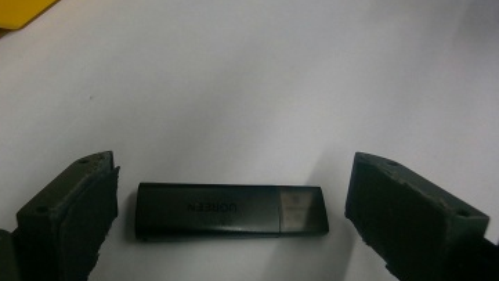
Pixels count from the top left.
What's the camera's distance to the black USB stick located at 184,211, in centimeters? 9.7
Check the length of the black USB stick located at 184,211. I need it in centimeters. 6.2
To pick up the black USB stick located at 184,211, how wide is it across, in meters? 0.017
